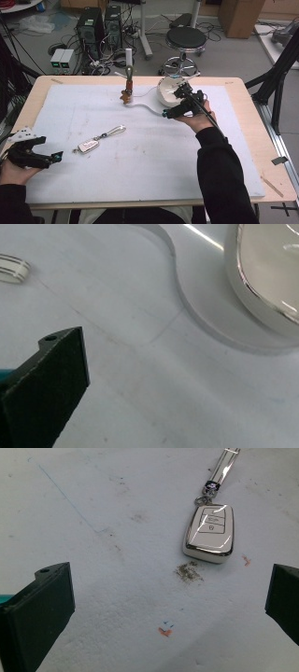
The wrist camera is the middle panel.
Q1. How much distance separates the camera from the surface at 42,291, in inches? Round it.
A1. 10 inches

Q2. Depth reading at the surface at 285,278, in inches? Round it.
A2. 8 inches

Q3. From the camera, how far is the surface at 254,413, in inches? Round it.
A3. 8 inches

Q4. Distance of the surface at 122,270 from the lens, in inches? Round it.
A4. 10 inches

